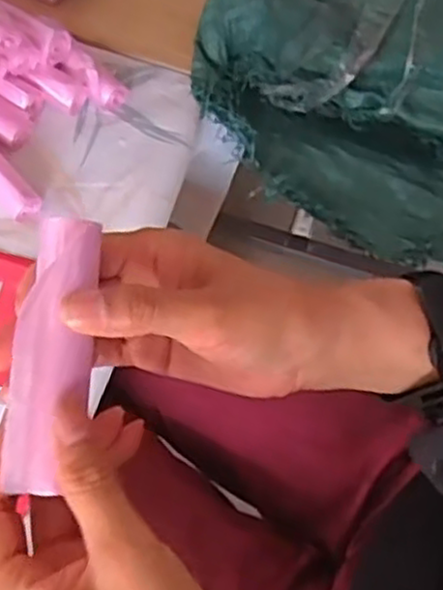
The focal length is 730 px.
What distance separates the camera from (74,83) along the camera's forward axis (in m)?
0.67

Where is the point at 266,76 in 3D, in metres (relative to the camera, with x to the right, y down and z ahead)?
(0.043, -0.209, 0.698)

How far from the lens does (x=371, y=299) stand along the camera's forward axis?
1.180ft

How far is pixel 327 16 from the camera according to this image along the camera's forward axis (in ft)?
2.33

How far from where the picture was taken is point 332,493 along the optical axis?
56.5 cm

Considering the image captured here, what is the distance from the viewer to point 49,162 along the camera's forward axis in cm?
66.6

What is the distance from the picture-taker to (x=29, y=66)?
2.183 ft

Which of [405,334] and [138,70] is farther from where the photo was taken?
[138,70]

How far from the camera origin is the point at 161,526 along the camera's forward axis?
532 millimetres

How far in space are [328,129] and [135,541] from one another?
0.55 metres

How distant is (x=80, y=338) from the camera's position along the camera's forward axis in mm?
307

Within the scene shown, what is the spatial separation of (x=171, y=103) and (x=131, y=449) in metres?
0.45

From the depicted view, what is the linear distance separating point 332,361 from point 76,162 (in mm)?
398

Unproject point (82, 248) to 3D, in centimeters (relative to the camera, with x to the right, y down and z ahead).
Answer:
(-5.9, -2.0, 30.7)

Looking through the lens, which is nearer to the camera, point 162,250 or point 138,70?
point 162,250

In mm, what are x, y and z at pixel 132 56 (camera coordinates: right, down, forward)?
(-92, -245, 733)

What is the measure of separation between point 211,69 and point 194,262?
43.0 centimetres

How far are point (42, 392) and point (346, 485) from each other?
1.068 feet

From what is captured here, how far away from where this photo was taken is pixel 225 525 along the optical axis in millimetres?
562

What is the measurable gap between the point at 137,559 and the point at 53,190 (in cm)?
44.5

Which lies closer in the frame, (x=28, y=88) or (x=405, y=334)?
(x=405, y=334)
